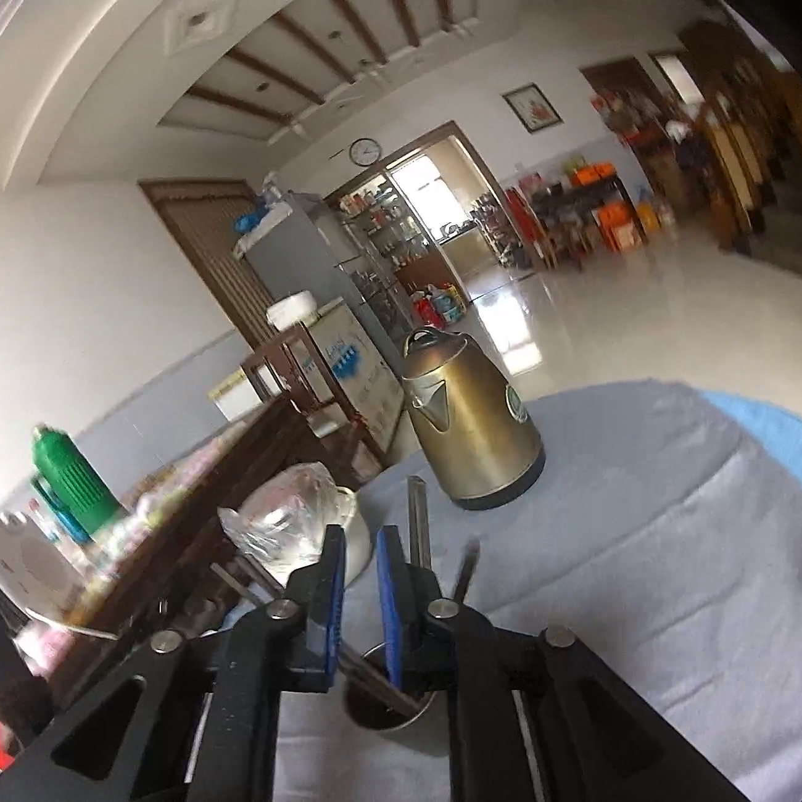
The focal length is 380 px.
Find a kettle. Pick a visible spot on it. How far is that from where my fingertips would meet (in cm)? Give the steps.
Where the fingertips would meet: at (359, 539), depth ~ 12.9 cm
Kettle: at (475, 430), depth ~ 43.1 cm
Forward = object depth - fingertip depth = 43.1 - 12.9 = 30.2 cm
Right of the fingertips ~ 13.8 cm
Down from the fingertips ~ -4.2 cm
Distance = sqrt(forward**2 + right**2 + down**2) = sqrt(30.2**2 + 13.8**2 + (-4.2)**2) = 33.5 cm
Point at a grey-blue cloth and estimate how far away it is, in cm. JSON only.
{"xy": [660, 535], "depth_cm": 27.1}
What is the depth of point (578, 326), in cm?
210.0
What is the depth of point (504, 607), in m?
0.333
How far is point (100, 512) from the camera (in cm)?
77.0
